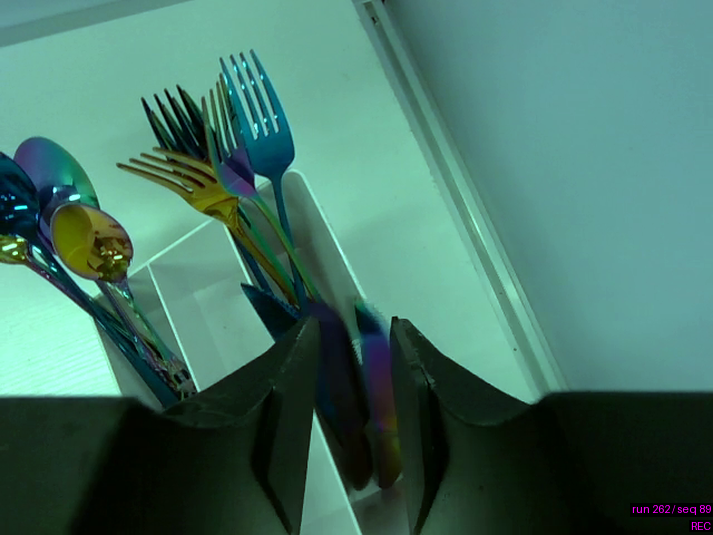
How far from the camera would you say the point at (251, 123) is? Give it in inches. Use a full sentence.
The distance from the camera to the point at (251, 123) comes out to 8.0 in.
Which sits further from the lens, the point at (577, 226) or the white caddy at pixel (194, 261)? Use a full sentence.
Of the white caddy at pixel (194, 261) and the point at (577, 226), the one with the larger depth is the point at (577, 226).
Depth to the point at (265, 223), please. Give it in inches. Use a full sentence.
The z-distance from the camera to the point at (265, 223) is 9.4 in.
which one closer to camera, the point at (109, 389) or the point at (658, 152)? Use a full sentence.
Checking the point at (109, 389) against the point at (658, 152), the one with less depth is the point at (658, 152).
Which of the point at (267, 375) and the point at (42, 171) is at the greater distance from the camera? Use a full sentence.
In terms of distance to the camera, between the point at (267, 375) and the point at (42, 171) the larger belongs to the point at (42, 171).
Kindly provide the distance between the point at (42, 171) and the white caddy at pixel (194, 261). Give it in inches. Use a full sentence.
Going straight from the point at (42, 171) to the white caddy at pixel (194, 261) covers 3.5 in.
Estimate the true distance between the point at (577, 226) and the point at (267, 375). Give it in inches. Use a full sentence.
As the crow flies, the point at (577, 226) to the point at (267, 375) is 11.3 in.
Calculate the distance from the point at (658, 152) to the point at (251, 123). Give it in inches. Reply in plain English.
Straight-line distance, the point at (658, 152) to the point at (251, 123): 8.4 in.
